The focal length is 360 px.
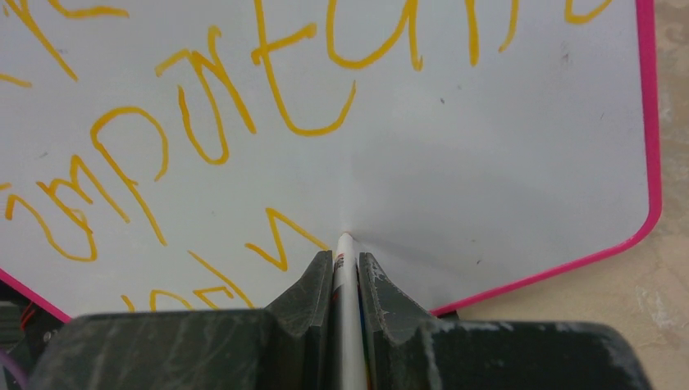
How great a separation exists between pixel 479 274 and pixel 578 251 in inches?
2.24

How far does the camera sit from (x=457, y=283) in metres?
0.212

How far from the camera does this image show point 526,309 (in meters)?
0.223

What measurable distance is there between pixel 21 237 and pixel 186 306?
3.98 inches

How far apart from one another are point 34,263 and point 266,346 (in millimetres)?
260

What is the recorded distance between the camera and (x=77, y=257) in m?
0.219

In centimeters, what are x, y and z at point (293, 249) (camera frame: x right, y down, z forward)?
(-3.0, 3.2, 20.8)

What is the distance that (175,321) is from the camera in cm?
3.5

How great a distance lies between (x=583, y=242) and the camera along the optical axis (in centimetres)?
19.5

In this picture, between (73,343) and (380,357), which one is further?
(380,357)

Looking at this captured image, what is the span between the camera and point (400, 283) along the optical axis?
0.215 m

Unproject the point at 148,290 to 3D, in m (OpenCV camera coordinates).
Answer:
(-0.127, 0.062, 0.230)

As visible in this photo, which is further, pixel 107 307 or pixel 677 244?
pixel 107 307

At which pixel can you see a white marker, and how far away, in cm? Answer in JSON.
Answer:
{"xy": [346, 269], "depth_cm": 12.5}

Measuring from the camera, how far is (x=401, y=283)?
215 millimetres

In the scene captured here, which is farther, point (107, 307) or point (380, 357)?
point (107, 307)

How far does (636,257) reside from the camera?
209 millimetres

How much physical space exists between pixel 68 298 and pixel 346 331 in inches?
9.34
